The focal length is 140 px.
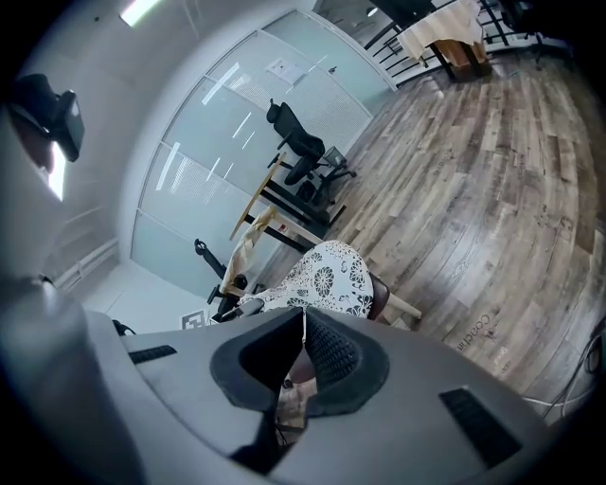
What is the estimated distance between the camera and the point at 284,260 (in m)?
1.892

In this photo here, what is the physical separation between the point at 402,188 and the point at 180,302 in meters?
3.551

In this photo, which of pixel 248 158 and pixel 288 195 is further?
pixel 248 158

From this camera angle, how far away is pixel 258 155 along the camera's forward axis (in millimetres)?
1743

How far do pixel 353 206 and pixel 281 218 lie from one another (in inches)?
37.31

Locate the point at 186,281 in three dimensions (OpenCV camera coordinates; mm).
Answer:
(-2219, 819, 2188)

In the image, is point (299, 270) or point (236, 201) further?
point (236, 201)

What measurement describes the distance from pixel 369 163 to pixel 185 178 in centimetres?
239.1

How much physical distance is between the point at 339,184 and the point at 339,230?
0.741 m

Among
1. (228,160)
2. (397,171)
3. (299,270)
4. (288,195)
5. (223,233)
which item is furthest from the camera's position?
(223,233)

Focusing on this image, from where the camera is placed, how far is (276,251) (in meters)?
2.330

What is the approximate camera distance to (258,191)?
921mm

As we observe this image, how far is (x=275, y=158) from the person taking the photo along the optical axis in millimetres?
1680

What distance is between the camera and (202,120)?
4.437 feet

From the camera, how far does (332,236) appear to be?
4.242ft

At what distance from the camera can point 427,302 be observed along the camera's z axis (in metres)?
0.470

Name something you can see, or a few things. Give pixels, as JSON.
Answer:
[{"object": "cushion", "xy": [327, 280]}]

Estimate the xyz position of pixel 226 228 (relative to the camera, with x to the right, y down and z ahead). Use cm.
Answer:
(-119.1, -14.5, 204.6)
